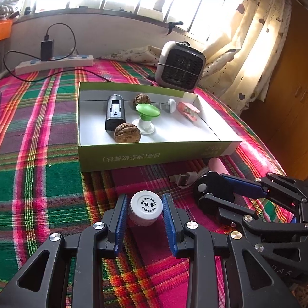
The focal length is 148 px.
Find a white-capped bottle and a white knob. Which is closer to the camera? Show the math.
White-capped bottle: at (146, 208), depth: about 10.9 cm
White knob: at (170, 105), depth: about 24.2 cm
Depths: 10.9 < 24.2
Closer: white-capped bottle
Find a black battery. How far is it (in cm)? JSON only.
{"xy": [114, 112], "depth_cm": 17.8}
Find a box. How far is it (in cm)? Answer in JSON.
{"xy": [145, 157], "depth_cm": 14.7}
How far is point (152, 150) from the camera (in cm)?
14.2
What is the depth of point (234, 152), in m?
0.244
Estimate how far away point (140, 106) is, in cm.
18.6
